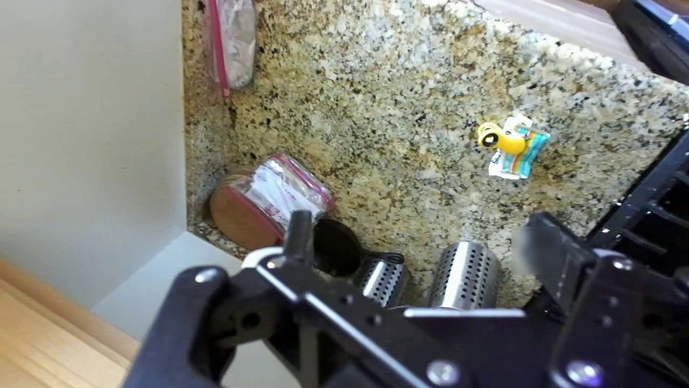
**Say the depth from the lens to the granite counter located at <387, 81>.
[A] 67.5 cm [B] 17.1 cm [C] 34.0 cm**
A

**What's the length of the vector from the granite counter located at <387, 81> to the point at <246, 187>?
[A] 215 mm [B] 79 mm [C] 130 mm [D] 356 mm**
D

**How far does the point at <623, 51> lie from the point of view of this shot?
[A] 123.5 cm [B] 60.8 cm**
B

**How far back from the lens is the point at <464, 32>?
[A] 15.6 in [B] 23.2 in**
B

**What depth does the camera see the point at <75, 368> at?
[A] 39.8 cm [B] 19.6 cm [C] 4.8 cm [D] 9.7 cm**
A

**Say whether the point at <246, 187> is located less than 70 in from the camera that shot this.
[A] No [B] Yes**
B

